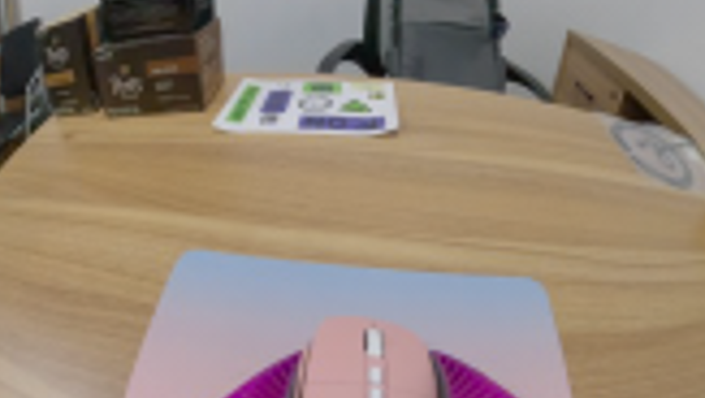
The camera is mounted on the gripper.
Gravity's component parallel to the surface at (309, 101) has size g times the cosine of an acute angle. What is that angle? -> about 89 deg
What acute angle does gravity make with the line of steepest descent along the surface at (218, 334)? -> about 90 deg
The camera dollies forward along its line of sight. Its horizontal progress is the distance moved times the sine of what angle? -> about 50 deg
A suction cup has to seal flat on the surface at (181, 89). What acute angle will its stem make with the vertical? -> about 87 deg
